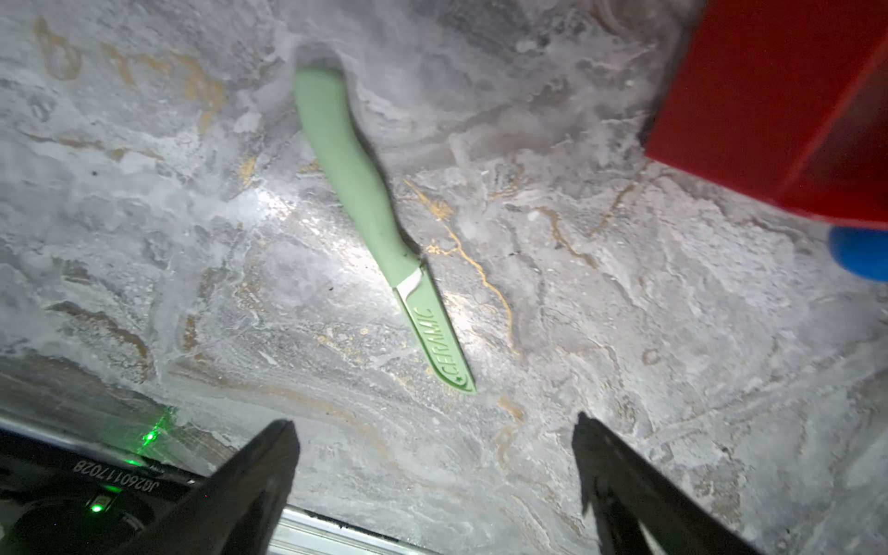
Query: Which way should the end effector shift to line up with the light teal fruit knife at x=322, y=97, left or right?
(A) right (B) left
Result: (B) left
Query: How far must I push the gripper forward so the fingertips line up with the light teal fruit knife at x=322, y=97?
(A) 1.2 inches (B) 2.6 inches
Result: (B) 2.6 inches
